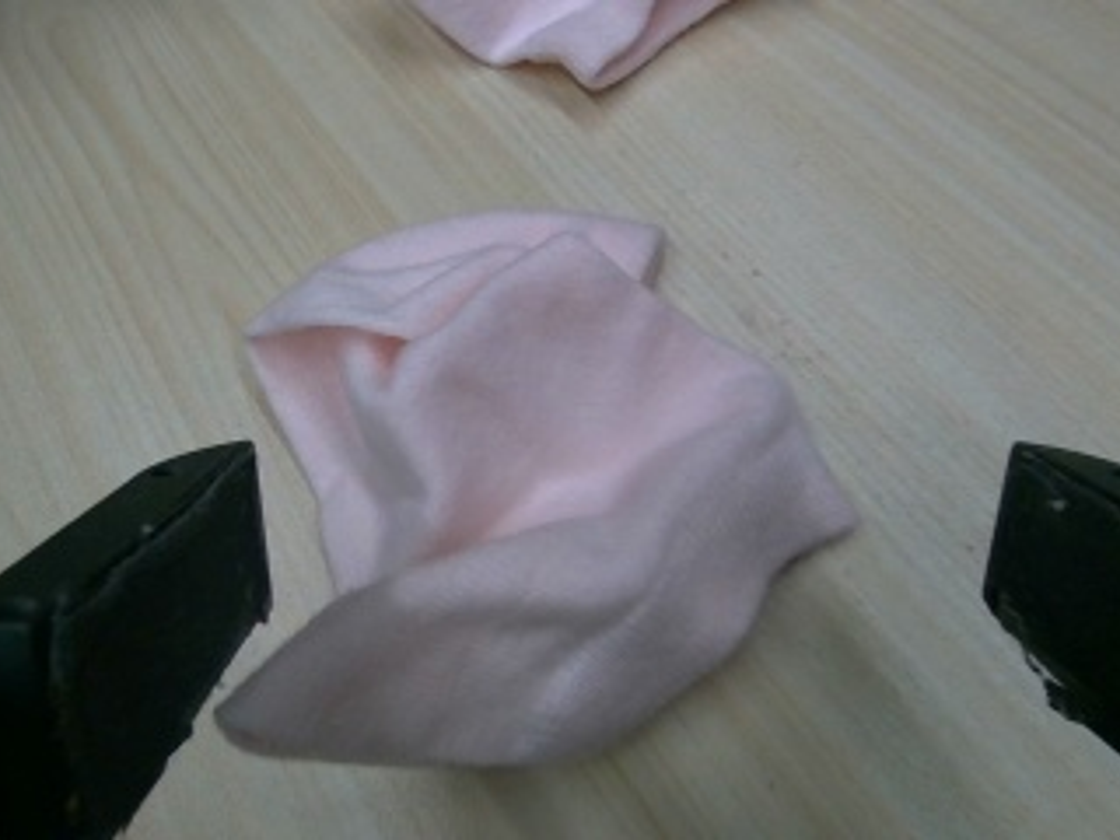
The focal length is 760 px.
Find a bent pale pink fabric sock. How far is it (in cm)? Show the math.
Pixel: (568, 470)
Opposite edges: (304, 475), (852, 520)
Span in the image = √((852 - 304)² + (520 - 475)²) = 550 px
Actual span ≈ 9.6 cm
Distance = focal length · actual span / span in the image = 760 · 9.6 / 550 = 13.3 cm
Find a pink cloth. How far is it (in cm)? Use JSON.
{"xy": [600, 36], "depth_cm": 15.8}
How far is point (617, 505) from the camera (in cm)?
12.1
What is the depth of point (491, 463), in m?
0.125
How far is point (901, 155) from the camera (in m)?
0.151
